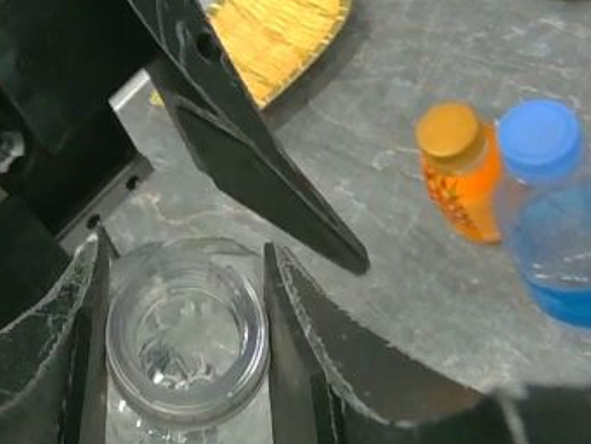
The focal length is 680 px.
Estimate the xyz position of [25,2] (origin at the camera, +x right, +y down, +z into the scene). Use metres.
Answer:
(-0.073, -0.059, 0.171)

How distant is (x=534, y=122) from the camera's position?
0.30 meters

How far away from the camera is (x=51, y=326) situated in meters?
0.09

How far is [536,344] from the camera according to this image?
0.48 metres

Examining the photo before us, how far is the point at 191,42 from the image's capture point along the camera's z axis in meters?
0.19

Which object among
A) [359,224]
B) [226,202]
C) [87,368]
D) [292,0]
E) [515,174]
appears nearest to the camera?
[87,368]

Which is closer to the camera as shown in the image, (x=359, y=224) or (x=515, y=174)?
(x=515, y=174)

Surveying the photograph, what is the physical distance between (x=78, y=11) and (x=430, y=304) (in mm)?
390

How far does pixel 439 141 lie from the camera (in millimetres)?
433

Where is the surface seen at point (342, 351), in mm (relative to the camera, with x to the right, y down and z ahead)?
(6, 17, 91)

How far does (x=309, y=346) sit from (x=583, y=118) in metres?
0.49

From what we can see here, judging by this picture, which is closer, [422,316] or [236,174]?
[236,174]

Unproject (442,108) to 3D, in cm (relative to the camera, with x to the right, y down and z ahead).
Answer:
(9.2, -7.3, 44.0)

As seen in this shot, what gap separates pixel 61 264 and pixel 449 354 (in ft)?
1.14

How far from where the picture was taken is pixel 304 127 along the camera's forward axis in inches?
25.03

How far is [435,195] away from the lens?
0.48 meters

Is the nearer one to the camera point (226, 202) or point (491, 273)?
point (491, 273)

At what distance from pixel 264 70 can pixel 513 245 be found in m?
0.37

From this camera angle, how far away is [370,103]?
0.61m

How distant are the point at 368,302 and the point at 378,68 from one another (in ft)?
0.72

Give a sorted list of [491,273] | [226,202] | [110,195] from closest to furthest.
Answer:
[110,195], [491,273], [226,202]

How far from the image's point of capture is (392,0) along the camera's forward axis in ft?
2.13

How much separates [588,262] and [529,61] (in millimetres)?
259
